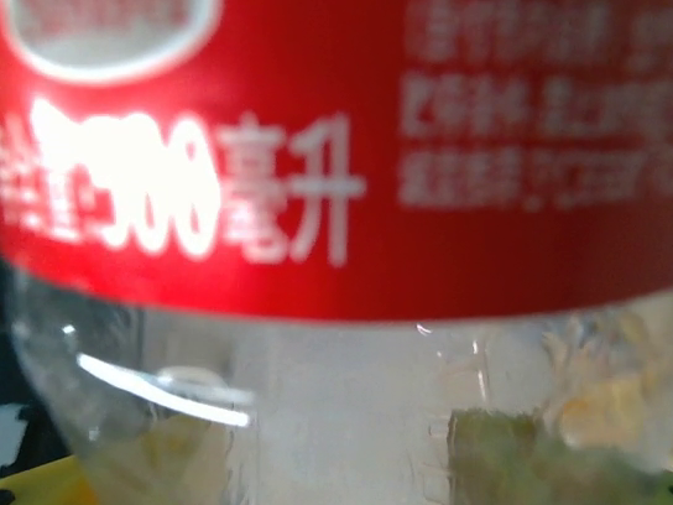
**Need depth of the spot at (x=149, y=456) from the camera. A rough figure will do. Don't use digits.**
Seventy-two millimetres

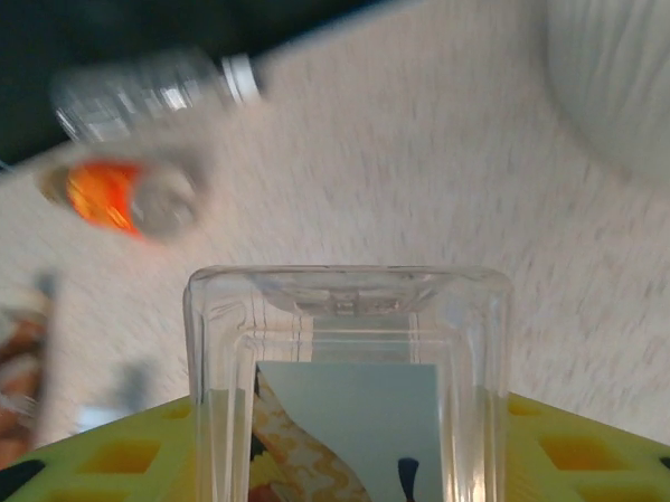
**Need depth of the spot at (x=327, y=489) from the camera. A rough figure will do. Don't use digits.**
Sixty-six millimetres

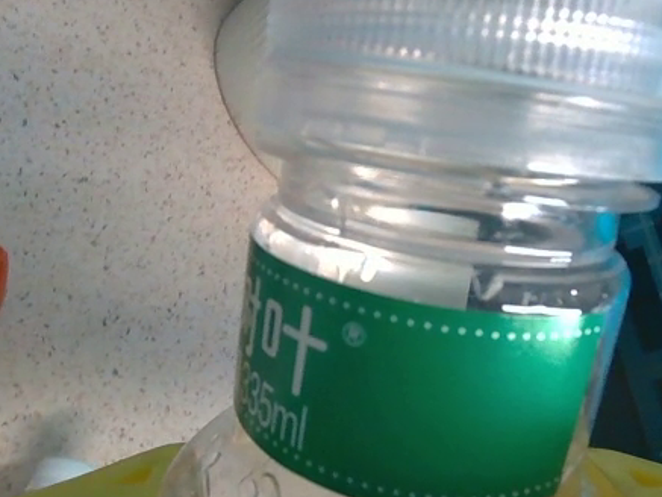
**Need depth of the spot at (x=499, y=484) from the camera. A rough figure will do. Don't use digits.**
Seventy-two millimetres

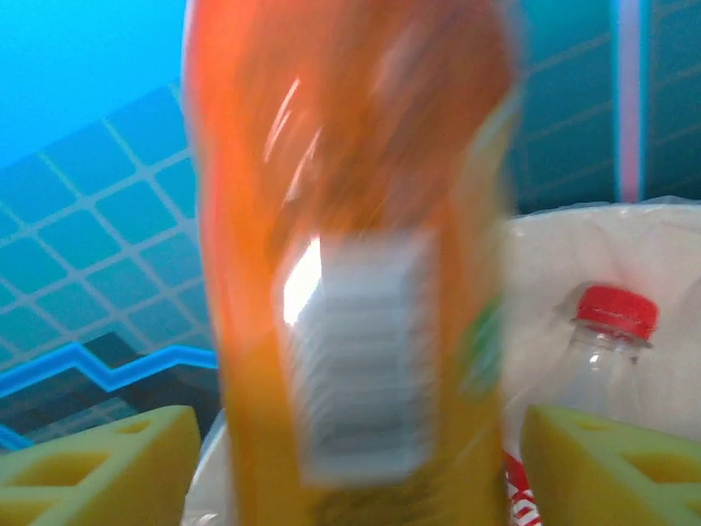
**Need depth of the spot at (x=29, y=16) from the camera. A rough figure will do. Don't use digits.**
One hundred seventy-five millimetres

